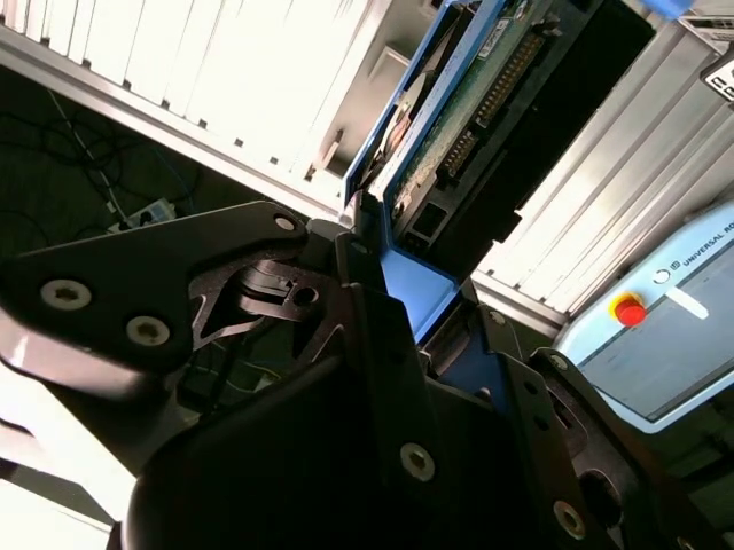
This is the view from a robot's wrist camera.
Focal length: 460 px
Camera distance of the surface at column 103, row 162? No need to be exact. approximately 134 centimeters
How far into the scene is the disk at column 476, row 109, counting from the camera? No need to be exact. approximately 12 centimeters
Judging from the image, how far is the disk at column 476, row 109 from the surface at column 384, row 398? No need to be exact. approximately 8 centimeters
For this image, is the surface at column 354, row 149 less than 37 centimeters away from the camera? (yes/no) no
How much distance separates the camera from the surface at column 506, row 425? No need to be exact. approximately 9 centimeters
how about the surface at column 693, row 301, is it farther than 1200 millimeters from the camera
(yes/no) no
